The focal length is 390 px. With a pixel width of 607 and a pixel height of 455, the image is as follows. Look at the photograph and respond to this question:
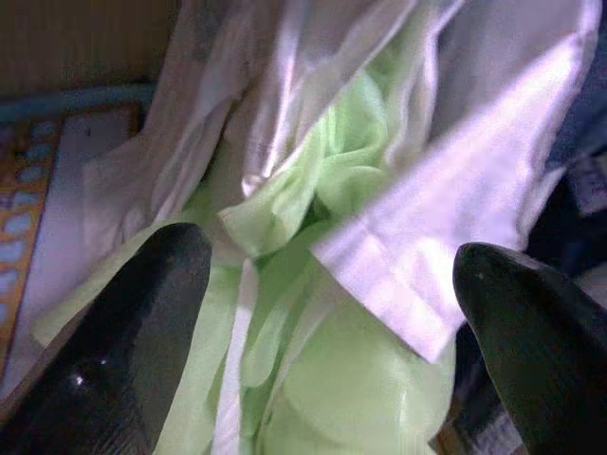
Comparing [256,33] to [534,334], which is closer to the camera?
[534,334]

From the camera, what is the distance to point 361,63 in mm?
178

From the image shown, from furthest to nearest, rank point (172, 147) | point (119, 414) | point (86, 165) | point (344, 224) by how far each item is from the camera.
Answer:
point (86, 165), point (172, 147), point (344, 224), point (119, 414)

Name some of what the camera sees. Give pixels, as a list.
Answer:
- white cuff (446,257)

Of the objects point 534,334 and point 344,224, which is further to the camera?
point 344,224

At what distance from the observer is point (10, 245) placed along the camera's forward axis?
15.97 inches

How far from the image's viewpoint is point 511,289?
0.078 metres

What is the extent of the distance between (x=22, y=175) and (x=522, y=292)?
533 mm

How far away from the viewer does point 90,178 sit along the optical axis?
1.438 ft

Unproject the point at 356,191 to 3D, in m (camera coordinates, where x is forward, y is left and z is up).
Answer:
(0.199, -0.025, 0.019)

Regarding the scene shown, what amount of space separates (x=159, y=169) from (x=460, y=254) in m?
0.272

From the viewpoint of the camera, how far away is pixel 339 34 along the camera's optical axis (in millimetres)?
175

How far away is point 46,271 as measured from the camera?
394 millimetres

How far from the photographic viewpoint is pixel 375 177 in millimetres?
199

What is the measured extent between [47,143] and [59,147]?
0.018 metres

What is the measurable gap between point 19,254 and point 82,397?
44.1 cm

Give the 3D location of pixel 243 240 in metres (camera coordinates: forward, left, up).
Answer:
(0.206, 0.035, -0.006)

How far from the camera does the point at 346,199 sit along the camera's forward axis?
0.654 ft
